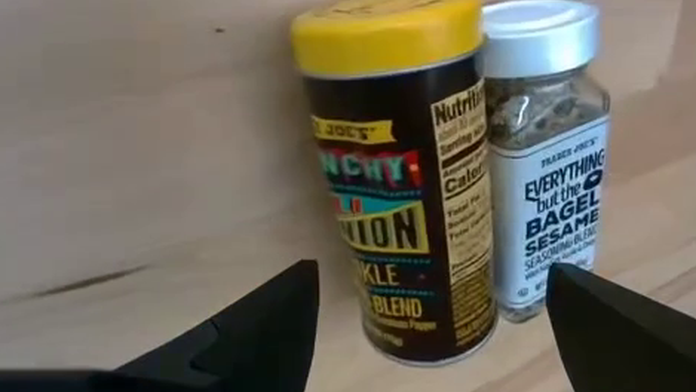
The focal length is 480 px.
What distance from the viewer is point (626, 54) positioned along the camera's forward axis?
208mm

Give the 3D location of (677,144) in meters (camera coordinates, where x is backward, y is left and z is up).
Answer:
(-0.256, -0.184, 0.029)

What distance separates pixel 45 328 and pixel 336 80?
11.5 centimetres

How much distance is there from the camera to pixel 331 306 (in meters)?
0.192

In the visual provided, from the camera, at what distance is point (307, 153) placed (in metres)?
0.162

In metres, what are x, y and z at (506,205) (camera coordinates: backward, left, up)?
(-0.153, -0.052, -0.003)

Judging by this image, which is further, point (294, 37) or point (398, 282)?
point (398, 282)

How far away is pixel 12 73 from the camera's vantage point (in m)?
0.119

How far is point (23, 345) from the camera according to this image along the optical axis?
0.147 meters

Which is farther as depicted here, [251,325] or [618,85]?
[618,85]

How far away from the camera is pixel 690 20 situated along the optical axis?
218 mm

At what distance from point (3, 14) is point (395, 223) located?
106 millimetres

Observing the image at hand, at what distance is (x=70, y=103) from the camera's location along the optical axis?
0.416ft

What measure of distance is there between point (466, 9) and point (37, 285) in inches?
5.48

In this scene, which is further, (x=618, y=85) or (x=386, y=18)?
(x=618, y=85)

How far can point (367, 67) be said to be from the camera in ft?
0.363

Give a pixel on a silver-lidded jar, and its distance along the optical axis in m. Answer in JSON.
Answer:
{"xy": [545, 149], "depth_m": 0.144}

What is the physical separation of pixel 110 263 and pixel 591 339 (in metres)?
0.132

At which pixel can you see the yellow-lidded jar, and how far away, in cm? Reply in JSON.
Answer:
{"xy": [396, 178], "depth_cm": 12.4}
